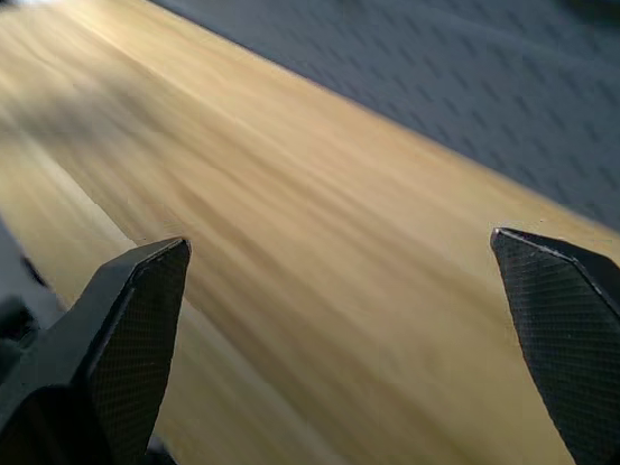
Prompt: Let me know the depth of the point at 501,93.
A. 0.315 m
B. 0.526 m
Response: A.

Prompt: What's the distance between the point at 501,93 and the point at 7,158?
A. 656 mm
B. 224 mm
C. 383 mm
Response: C.

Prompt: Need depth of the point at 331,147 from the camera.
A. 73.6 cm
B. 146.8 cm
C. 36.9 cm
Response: C.

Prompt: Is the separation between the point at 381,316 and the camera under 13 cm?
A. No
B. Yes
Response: A.

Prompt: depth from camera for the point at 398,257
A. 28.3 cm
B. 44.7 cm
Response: A.

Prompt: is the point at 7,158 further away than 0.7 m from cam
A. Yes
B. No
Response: B.

